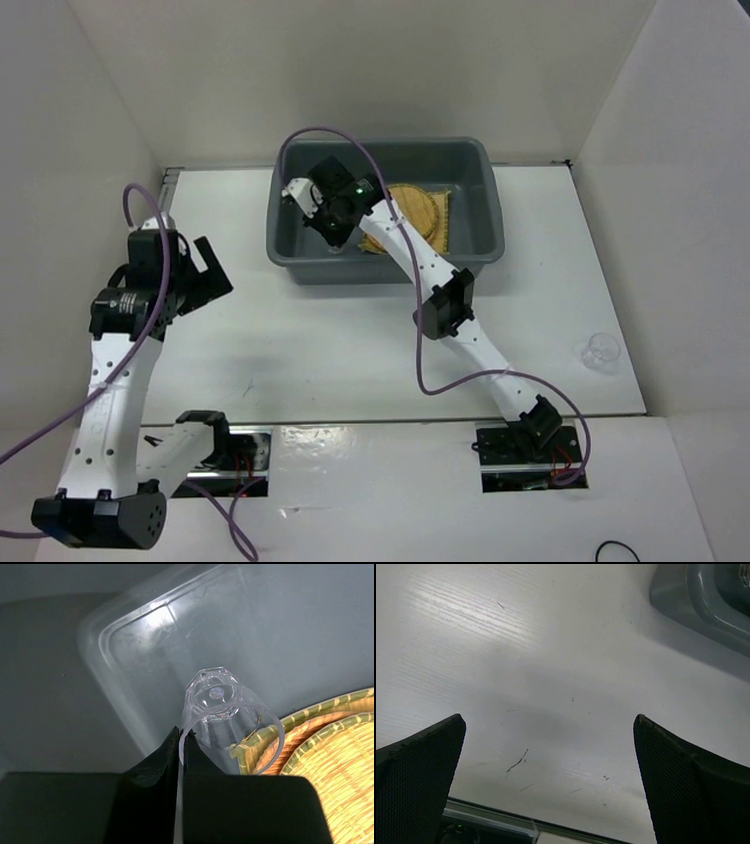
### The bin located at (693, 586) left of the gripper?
Nope.

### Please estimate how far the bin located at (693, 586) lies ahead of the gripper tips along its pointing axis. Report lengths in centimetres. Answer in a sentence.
The forward offset of the bin located at (693, 586) from the gripper's fingertips along the approach axis is 12.7 cm.

